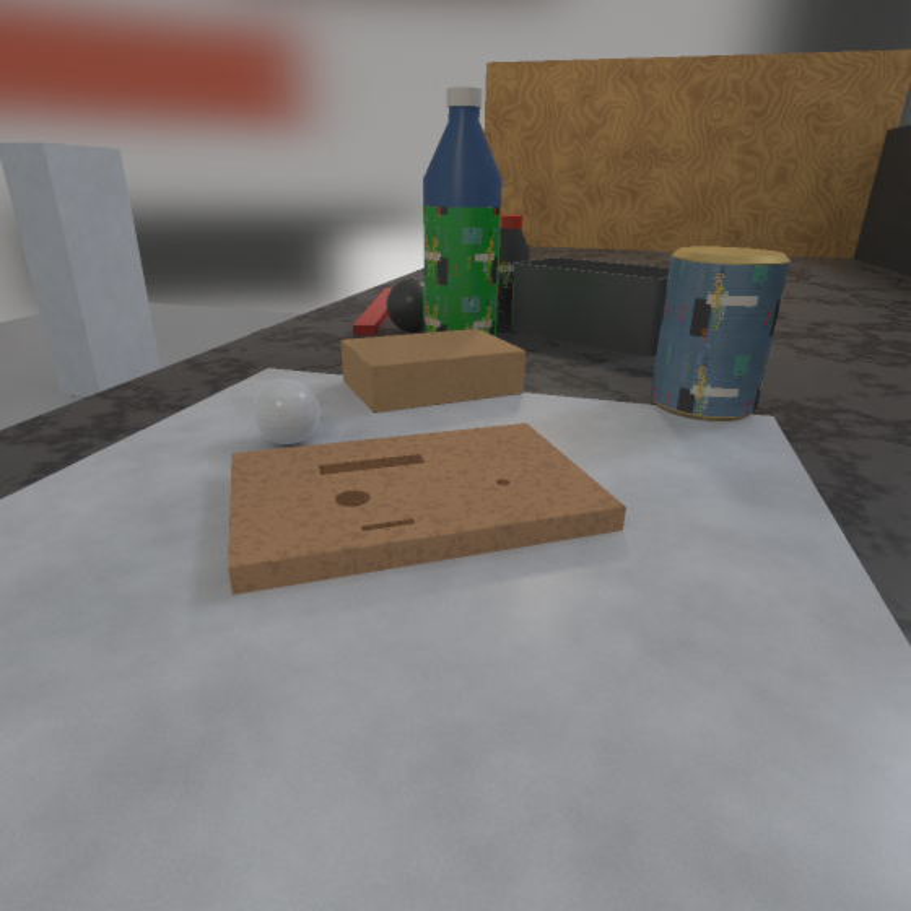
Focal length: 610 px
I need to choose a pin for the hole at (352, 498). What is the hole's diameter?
Around 1.7cm.

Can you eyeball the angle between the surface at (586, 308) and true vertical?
Around 0°.

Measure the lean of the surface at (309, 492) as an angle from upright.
Around 90°.

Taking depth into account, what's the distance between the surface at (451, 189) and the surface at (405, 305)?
Around 15.5cm.

